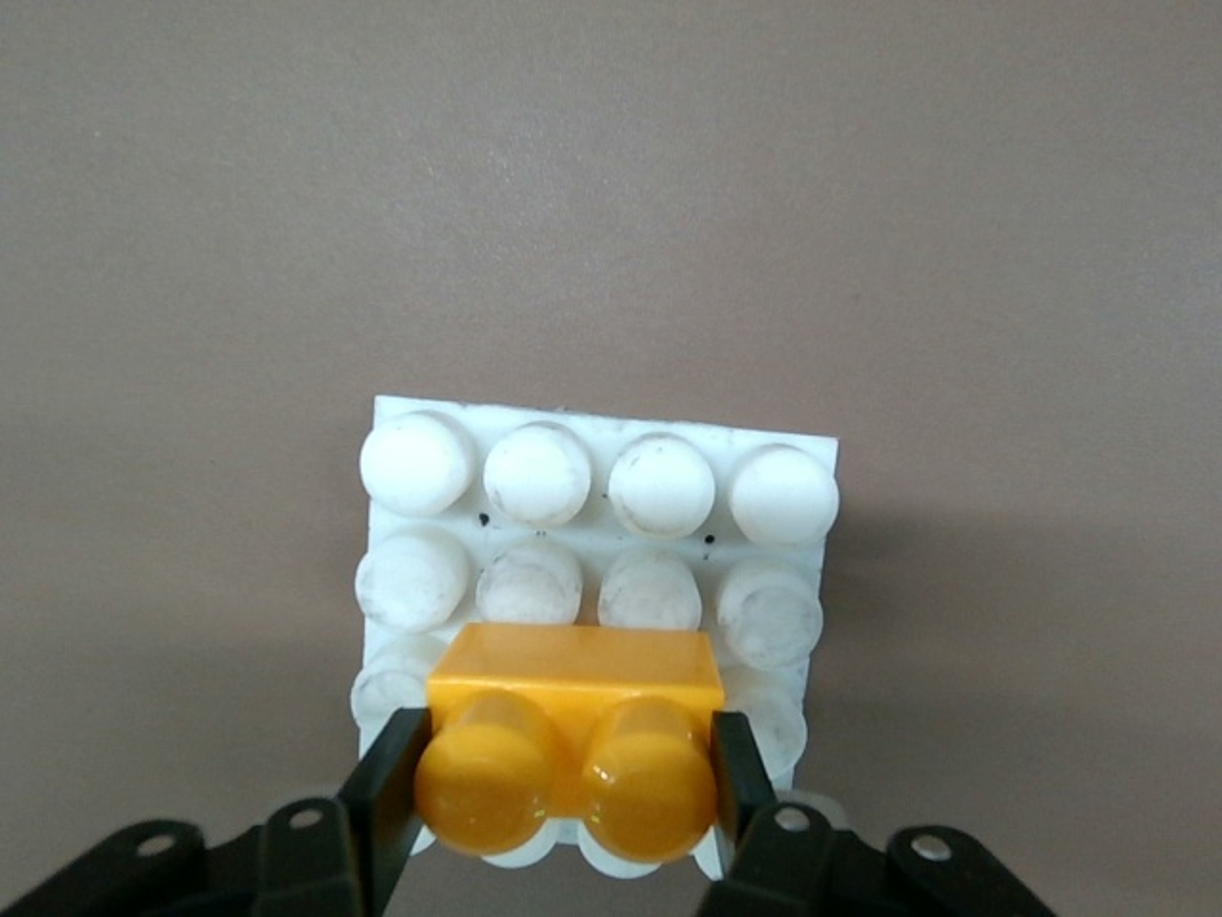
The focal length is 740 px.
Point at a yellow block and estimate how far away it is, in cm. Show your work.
Position in the image: (569, 721)
Edges: (433, 736), (706, 746)
Size in the image = sqrt((706 - 433)**2 + (746 - 736)**2) = 273 px
Real size ~ 5.3 cm
Distance = focal length * real size / size in the image = 740 * 5.3 / 273 = 14.4 cm
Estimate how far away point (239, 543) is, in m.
0.211
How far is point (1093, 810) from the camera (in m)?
0.220
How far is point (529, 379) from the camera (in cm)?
20.4
